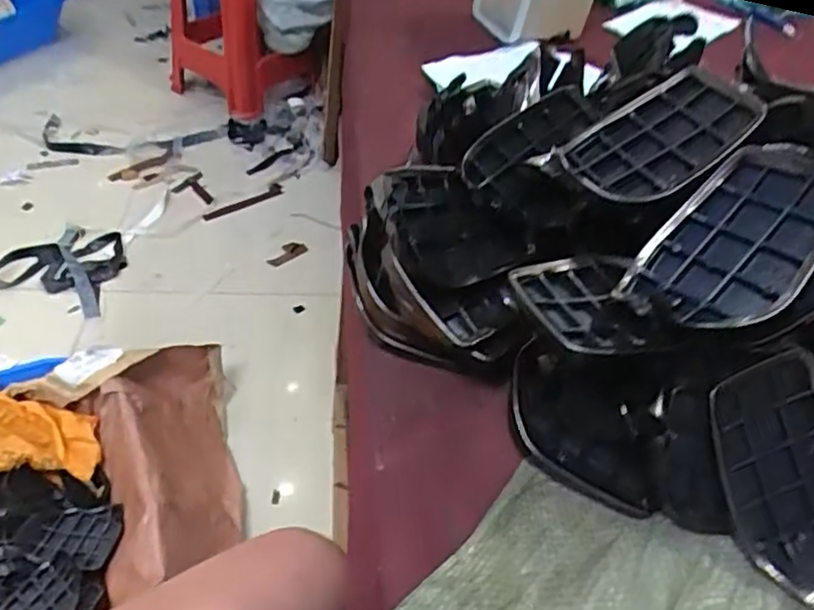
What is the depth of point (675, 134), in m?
0.40
